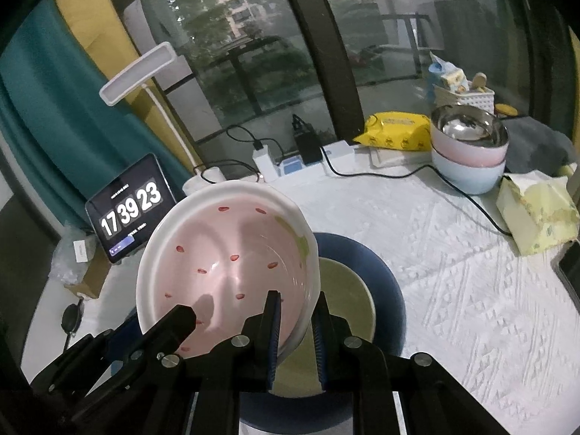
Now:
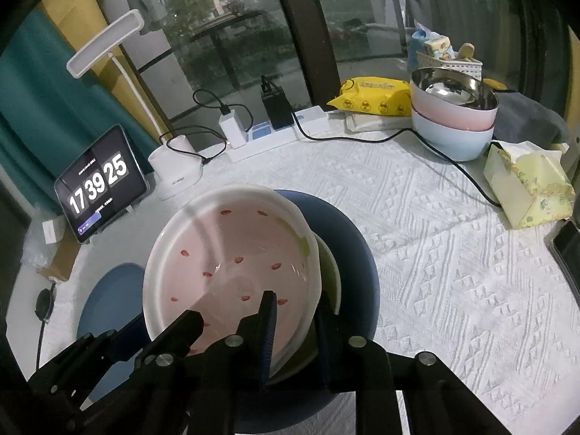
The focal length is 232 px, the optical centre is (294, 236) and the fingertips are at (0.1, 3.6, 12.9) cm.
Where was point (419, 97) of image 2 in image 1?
[438, 137]
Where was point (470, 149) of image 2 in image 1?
[484, 183]
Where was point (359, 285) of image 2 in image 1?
[387, 311]
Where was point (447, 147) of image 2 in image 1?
[463, 182]
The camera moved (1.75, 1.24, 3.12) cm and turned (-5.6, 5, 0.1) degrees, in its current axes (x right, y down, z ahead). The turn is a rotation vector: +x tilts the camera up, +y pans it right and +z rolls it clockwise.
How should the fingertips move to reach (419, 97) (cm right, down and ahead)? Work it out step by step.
Match in image 1: (438, 137)
Lens distortion: too large to triangulate
Depth by eye ≈ 19.9 cm
Right of the camera ≈ 14.2 cm
Down from the camera ≈ -15.8 cm
Offset = (right, down, depth) - fingertips = (14.2, -15.8, 19.9) - (0.1, 3.6, 12.9) = (14.1, -19.4, 7.0) cm
Would closing now pinch that exact spot? no
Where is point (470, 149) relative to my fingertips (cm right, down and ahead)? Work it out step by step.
Match in image 1: (484, 183)
Lens distortion: too large to triangulate
Depth by eye ≈ 19.7 cm
Right of the camera ≈ 20.5 cm
Down from the camera ≈ -10.2 cm
Offset = (right, down, depth) - fingertips = (20.5, -10.2, 19.7) - (0.1, 3.6, 12.9) = (20.4, -13.8, 6.8) cm
Would closing now pinch that exact spot? no
